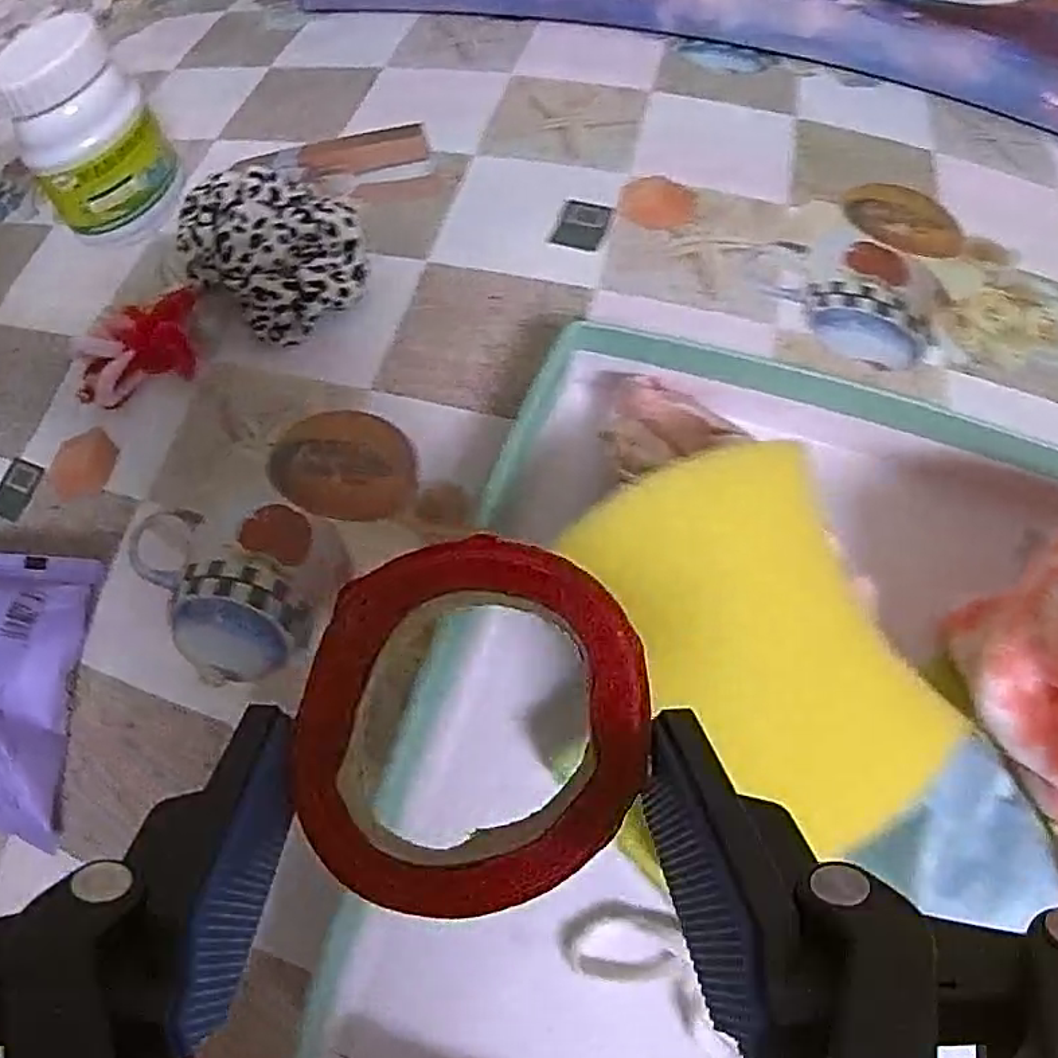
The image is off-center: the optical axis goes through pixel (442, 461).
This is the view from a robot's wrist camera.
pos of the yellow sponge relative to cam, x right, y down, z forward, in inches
2.3, 0.5, 7.1
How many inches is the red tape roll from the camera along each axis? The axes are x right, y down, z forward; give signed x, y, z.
0.3, 2.0, 4.3
